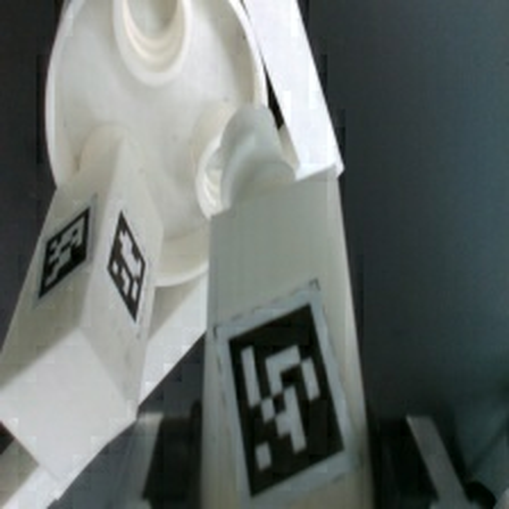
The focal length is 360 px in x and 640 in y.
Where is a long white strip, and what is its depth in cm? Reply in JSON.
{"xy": [278, 26], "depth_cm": 16.7}
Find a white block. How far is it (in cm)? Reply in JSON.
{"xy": [73, 355], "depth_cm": 12.4}
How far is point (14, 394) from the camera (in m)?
0.123
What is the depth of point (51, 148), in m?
0.159
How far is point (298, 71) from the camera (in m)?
0.178
